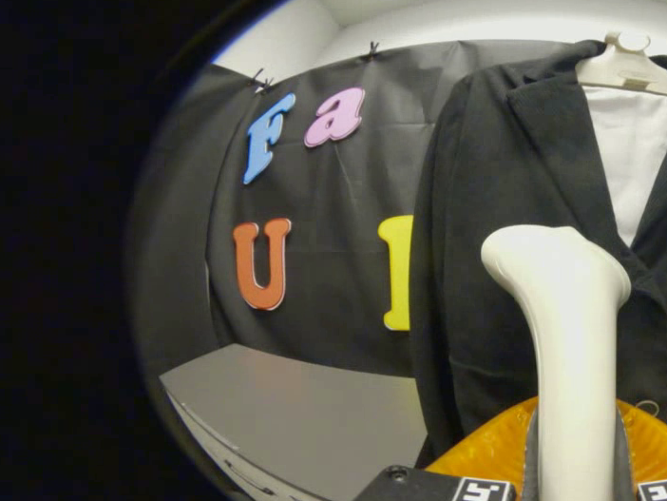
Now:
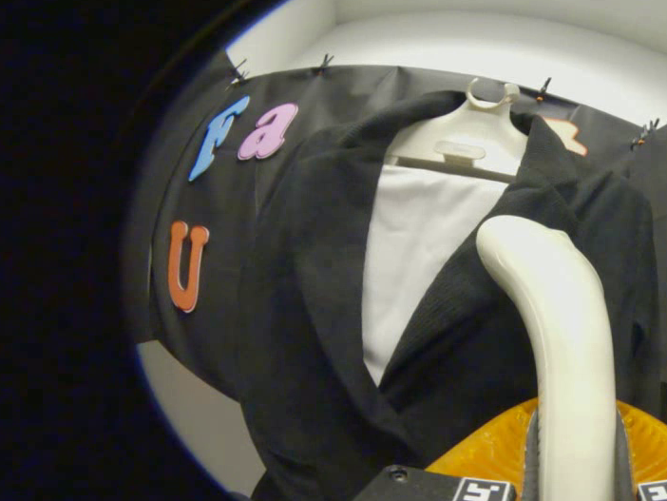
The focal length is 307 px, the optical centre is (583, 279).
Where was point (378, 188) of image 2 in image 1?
[588, 101]
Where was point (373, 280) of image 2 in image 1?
[613, 159]
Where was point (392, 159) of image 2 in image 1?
[582, 84]
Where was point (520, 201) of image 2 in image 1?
out of view
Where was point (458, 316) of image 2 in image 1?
out of view
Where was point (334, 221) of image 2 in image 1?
[568, 119]
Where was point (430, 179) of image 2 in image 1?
[627, 94]
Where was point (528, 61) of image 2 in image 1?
[585, 26]
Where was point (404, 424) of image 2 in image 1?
[663, 261]
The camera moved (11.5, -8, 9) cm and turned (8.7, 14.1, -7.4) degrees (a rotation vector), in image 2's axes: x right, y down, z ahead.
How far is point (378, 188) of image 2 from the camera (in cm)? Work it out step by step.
Match in image 1: (588, 101)
Lens distortion: too large to triangulate
Depth ≈ 17.6 cm
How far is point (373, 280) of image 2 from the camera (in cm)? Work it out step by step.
Match in image 1: (613, 159)
Lens distortion: too large to triangulate
Depth ≈ 16.9 cm
